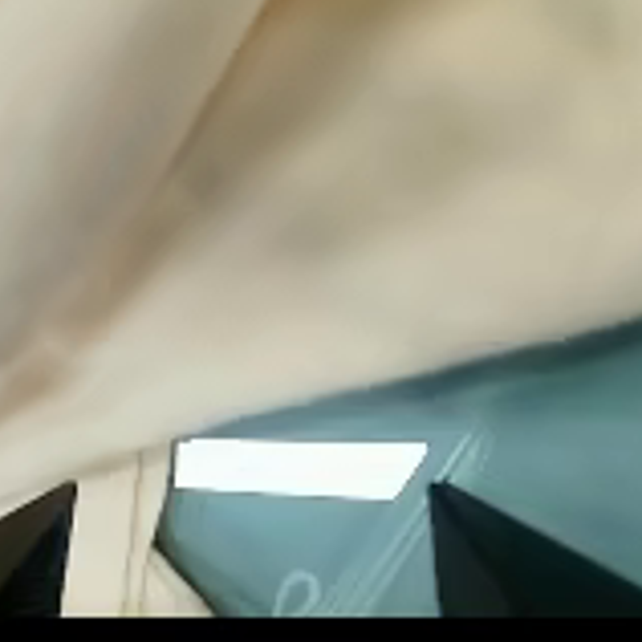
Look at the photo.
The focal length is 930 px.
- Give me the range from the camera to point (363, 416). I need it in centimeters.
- Roughly 19.2 centimeters.
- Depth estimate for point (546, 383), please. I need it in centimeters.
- It's about 16.7 centimeters away.
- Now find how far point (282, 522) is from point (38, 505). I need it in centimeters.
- 6.6 centimeters or so.
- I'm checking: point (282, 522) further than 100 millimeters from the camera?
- Yes.
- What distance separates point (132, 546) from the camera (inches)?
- It's 10.1 inches away.
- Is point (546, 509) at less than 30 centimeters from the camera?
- Yes.
